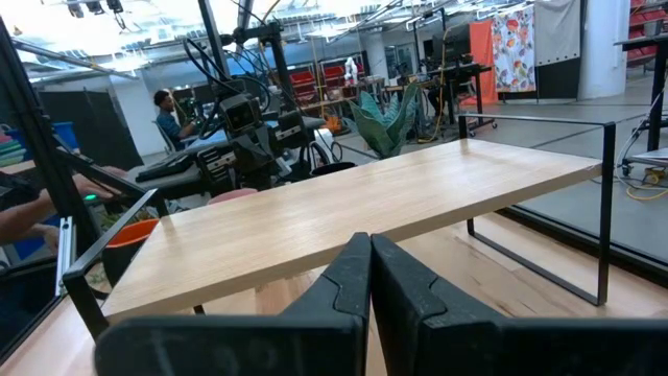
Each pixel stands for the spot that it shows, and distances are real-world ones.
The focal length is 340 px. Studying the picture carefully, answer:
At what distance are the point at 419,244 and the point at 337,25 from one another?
11.468 feet

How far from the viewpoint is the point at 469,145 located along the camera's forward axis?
1.505 feet

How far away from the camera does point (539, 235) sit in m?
0.470

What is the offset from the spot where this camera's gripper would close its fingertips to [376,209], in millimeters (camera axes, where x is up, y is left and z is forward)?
(0, -28, 195)

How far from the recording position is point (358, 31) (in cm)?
358.5

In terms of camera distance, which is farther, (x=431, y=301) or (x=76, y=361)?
(x=76, y=361)

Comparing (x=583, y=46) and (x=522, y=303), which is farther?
(x=583, y=46)

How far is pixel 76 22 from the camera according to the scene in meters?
2.974

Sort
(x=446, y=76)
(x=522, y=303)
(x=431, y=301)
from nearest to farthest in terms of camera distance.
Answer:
(x=431, y=301) → (x=522, y=303) → (x=446, y=76)

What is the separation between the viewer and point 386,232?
260mm

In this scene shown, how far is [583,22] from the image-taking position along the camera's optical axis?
3228mm

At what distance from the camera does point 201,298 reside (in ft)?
0.764

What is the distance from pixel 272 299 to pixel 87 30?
3654mm

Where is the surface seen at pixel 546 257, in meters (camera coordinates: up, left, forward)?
(-0.086, -0.265, 0.420)

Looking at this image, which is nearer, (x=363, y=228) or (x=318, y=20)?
(x=363, y=228)

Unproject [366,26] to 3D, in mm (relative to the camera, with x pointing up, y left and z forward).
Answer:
(1692, -354, 3563)

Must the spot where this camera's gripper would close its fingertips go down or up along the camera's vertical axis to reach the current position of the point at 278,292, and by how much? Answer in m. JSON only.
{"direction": "down", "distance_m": 0.128}

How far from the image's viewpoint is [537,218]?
0.490 m

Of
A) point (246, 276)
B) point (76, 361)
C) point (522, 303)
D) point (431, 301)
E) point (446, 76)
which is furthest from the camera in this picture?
point (446, 76)

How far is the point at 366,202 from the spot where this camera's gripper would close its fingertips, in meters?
0.218

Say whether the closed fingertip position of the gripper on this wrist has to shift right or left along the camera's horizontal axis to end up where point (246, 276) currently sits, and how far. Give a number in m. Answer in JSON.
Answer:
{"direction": "left", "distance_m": 0.071}

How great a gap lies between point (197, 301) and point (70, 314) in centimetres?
56.2

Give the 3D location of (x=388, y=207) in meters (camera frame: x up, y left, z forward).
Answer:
(-0.017, -0.049, 0.304)

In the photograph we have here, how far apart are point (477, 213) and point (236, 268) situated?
194 mm

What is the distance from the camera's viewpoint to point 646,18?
3.653 metres

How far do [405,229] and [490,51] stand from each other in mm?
3715

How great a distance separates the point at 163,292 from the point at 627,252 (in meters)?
0.465
